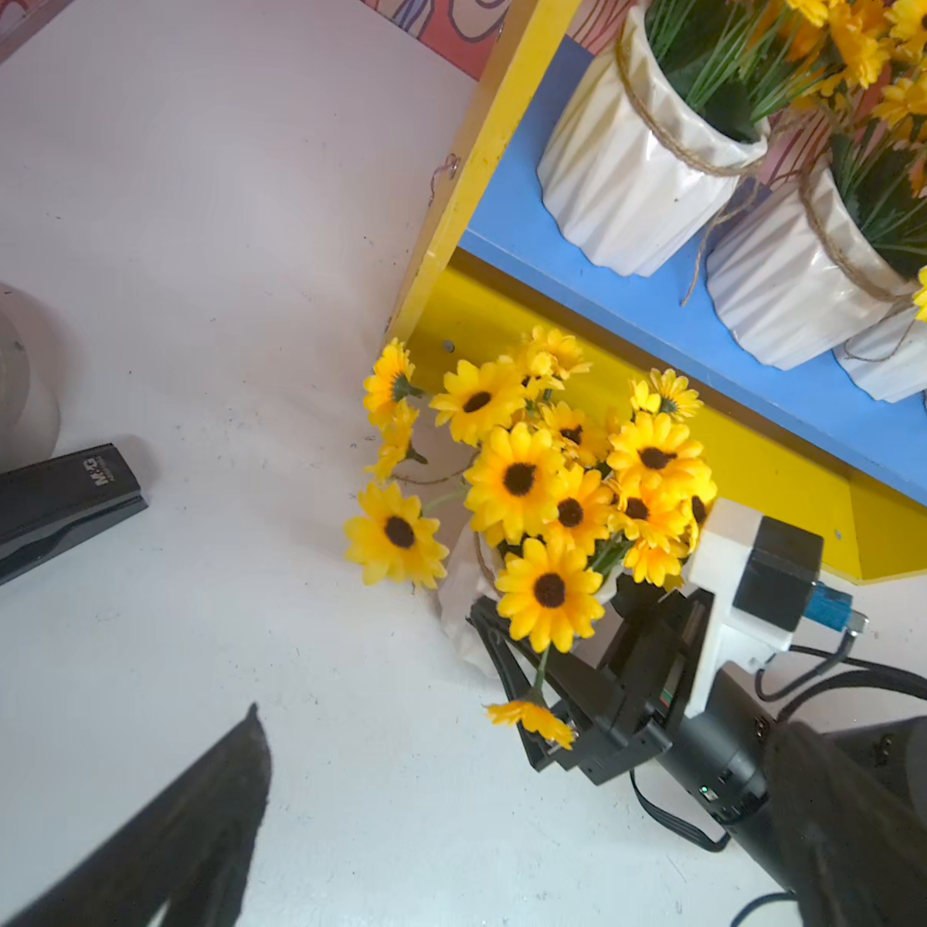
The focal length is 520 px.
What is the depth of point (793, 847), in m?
0.087
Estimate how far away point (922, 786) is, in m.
0.189
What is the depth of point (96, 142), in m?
0.323
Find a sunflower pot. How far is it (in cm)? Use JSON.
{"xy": [628, 198], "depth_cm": 24.1}
